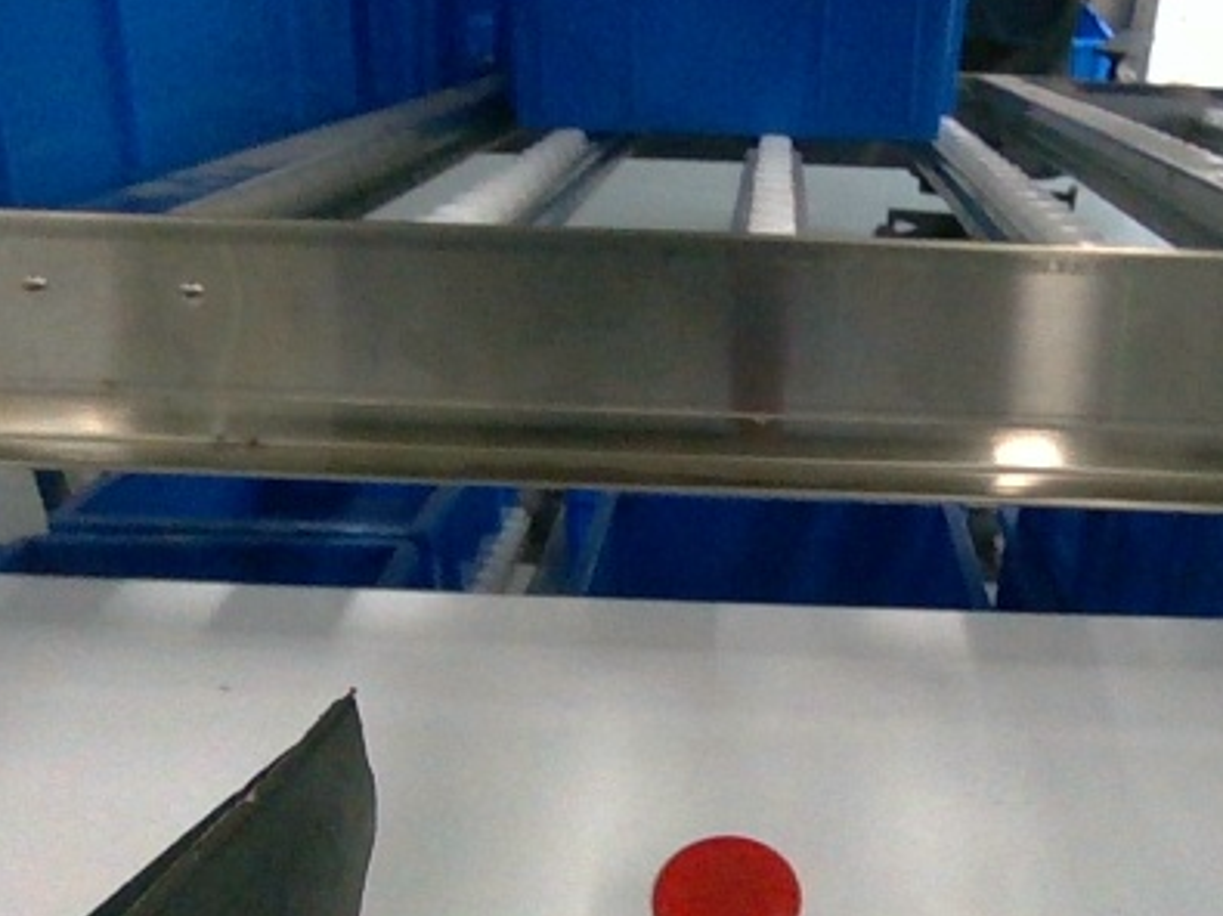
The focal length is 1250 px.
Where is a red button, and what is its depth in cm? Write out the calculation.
Pixel: (729, 892)
Edge pixels: (654, 898), (800, 898)
Apparent size = 800 - 654 = 146 px
True size ≈ 3.6 cm
Distance = focal length × true size / apparent size = 1250 × 3.6 / 146 = 30.8 cm
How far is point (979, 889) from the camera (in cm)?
40.8
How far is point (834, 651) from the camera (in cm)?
51.1
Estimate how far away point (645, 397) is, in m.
0.446
